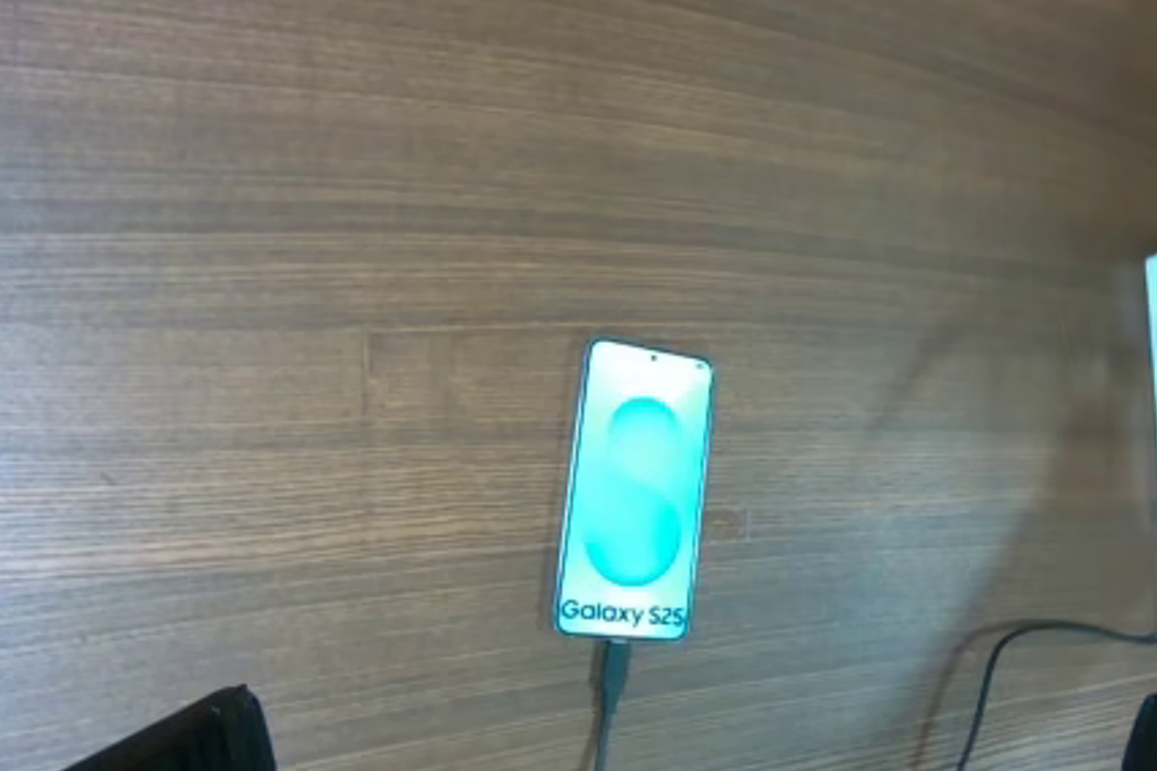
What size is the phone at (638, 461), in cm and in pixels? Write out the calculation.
Actual size: about 14.3 cm
Endpoints: (618, 637), (652, 351)
Apparent size = sqrt((652 - 618)^2 + (637 - 351)^2) = 288 px
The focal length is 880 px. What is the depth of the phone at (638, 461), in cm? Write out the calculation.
Depth = focal length * actual size / apparent size = 880 * 14.3 / 288 = 43.7 cm
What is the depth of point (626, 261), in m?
0.455
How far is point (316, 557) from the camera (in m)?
0.378
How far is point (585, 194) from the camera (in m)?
0.448
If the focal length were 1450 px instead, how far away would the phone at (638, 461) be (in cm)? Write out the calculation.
Depth = focal length * actual size / apparent size = 1450 * 14.3 / 288 = 72.0 cm
